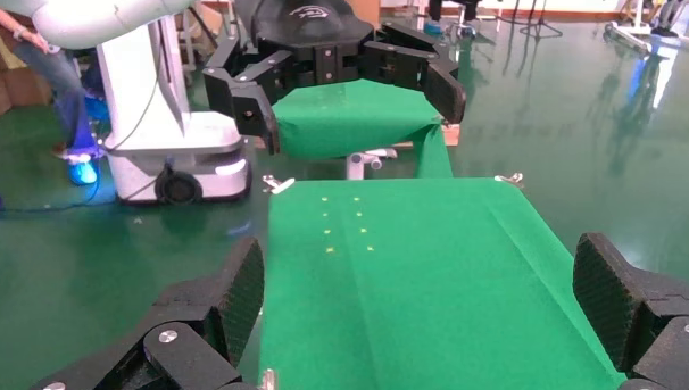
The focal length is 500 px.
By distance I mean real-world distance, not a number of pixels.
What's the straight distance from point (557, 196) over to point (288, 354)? The 3D distance between point (557, 196) and point (288, 354) comes to 165.2 centimeters.
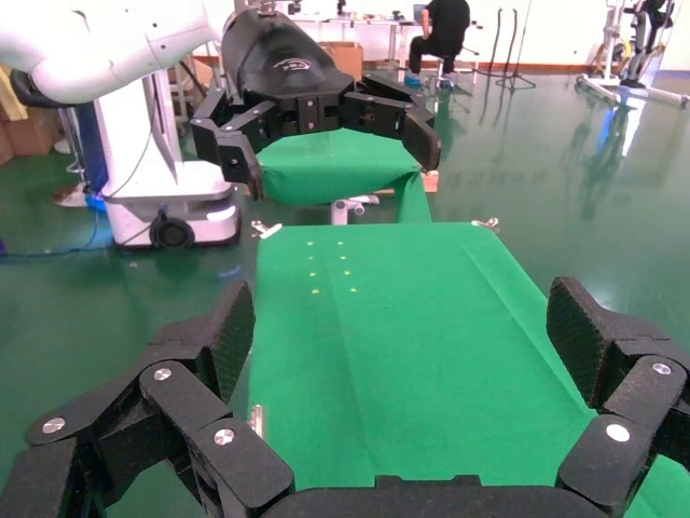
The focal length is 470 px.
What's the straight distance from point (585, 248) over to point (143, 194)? The 3D distance between point (585, 248) and point (143, 194) comes to 180.2 centimeters.
